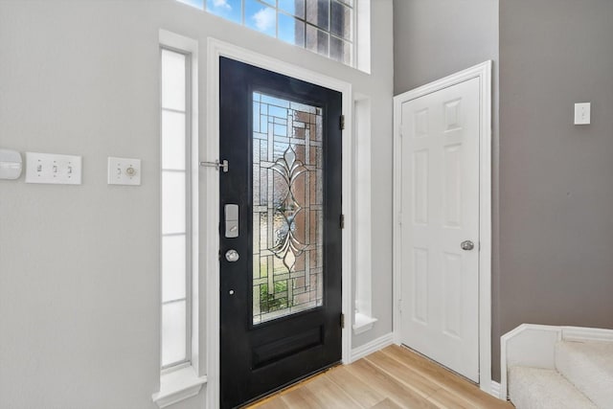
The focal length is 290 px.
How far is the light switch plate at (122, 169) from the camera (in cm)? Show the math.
Opposite edges: (107, 171), (141, 171)
Real span ~ 14.9 cm
Span in pixels = 141 - 107 = 34 px
Distance from the camera = focal length * real span / span in pixels = 290 * 14.9 / 34 = 127.1 cm
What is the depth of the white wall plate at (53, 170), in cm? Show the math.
Opposite edges: (25, 168), (82, 170)
Real span ~ 22.3 cm
Span in pixels = sqrt((82 - 25)**2 + (170 - 168)**2) = 57 px
Distance from the camera = focal length * real span / span in pixels = 290 * 22.3 / 57 = 113.5 cm
